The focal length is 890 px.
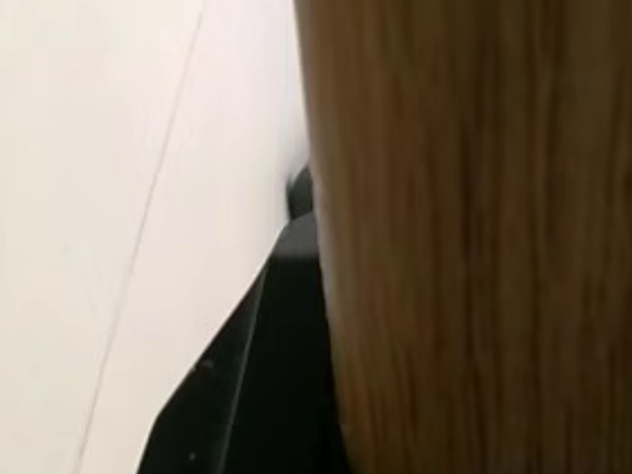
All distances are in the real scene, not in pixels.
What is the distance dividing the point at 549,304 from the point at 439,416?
1.1cm

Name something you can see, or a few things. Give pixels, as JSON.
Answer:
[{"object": "wood bar", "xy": [597, 113]}]

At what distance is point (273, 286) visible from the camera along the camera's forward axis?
77mm

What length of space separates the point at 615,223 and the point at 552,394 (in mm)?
12

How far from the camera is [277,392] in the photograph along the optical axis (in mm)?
67

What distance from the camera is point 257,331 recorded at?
0.07 m

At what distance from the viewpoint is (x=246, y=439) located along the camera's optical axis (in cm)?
6.4

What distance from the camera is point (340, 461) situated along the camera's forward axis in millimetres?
65

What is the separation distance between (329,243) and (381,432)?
0.01 m

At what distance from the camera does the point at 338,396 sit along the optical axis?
6.4cm

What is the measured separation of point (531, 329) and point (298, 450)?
0.060ft

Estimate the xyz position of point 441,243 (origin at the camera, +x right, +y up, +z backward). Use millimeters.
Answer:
(8, 0, -54)

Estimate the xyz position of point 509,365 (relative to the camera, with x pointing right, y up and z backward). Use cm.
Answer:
(1.2, -0.8, -5.6)

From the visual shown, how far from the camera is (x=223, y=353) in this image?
7.3cm

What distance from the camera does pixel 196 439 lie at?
0.216ft
